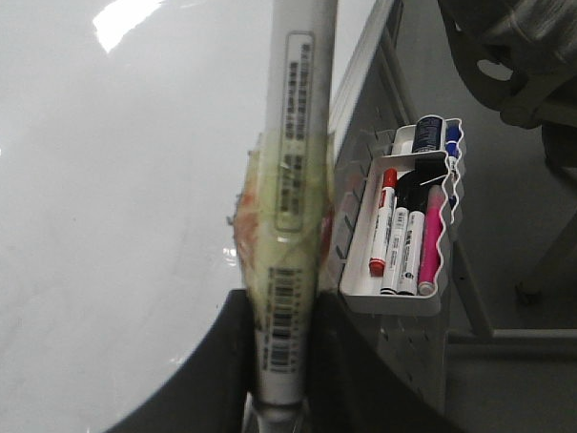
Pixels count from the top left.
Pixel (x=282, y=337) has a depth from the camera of 10 centimeters.
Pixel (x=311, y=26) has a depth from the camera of 9 centimeters.
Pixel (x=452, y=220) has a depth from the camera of 47 centimeters.
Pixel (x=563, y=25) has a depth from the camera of 57 centimeters.
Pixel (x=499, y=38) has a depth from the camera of 62 centimeters.
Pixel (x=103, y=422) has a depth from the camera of 20 centimeters.
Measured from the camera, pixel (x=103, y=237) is 24 centimeters away.
